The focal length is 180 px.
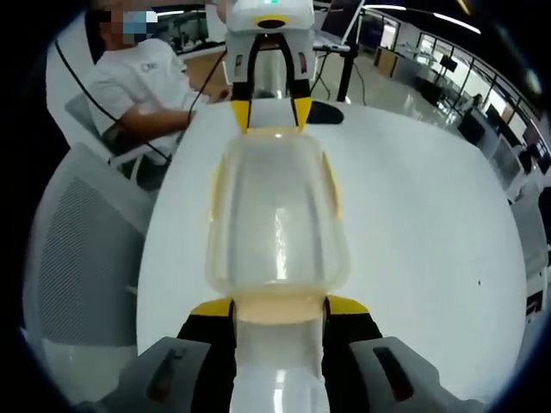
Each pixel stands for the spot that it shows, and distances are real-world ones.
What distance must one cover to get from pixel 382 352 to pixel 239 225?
19.2cm

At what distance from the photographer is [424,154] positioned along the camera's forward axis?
12.77 inches

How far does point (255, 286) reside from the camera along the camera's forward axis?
158 mm

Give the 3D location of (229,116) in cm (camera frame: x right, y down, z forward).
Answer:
(-11.2, -21.7, 36.2)

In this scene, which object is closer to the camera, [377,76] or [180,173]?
[180,173]

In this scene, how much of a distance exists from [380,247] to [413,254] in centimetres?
6.4

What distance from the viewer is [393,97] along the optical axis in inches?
84.56

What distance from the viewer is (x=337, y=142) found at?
0.318 m

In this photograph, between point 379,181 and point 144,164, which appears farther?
point 144,164

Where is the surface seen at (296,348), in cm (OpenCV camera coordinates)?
(2.0, 15.1, 16.1)

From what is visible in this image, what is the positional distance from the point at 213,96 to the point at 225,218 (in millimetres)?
648

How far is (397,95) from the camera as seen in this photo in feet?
7.364

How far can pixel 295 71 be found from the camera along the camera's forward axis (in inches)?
5.99

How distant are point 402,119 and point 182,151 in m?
0.586

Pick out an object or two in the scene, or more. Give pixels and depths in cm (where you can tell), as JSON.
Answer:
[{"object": "grey mesh office chair", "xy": [77, 258]}, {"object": "tabletop", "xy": [413, 215], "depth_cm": 24.2}, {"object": "white shirt", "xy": [138, 77]}]

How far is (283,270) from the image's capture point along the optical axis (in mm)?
163

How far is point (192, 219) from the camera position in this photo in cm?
23.7

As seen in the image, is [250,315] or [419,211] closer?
[250,315]
